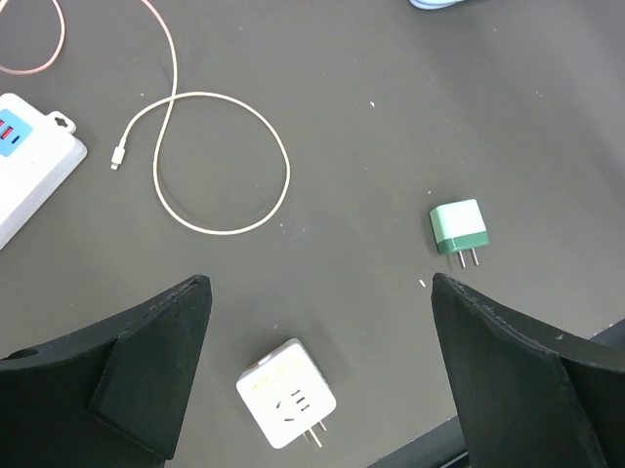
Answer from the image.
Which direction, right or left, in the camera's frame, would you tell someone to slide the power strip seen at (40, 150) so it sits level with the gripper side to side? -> right
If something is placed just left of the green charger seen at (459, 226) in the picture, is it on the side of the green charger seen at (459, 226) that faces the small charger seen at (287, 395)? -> yes
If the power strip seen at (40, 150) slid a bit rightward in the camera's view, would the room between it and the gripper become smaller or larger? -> smaller
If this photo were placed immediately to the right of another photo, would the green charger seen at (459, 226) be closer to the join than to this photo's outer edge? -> no
